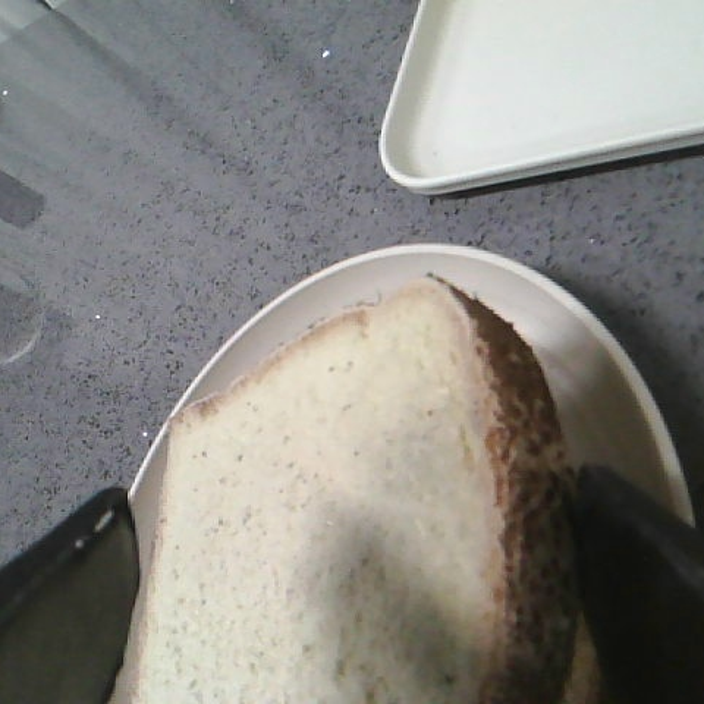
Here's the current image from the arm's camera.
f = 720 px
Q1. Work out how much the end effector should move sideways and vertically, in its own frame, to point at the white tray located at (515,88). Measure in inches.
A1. Move 2.3 inches to the right and 2.4 inches up.

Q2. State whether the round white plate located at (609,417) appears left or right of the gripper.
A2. Right, that's it.

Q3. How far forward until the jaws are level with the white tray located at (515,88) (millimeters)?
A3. 184 millimeters or so.

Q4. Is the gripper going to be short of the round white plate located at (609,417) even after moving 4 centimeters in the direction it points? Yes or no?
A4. Yes.

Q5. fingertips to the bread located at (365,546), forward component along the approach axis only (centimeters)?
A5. 1.3 centimeters or so.

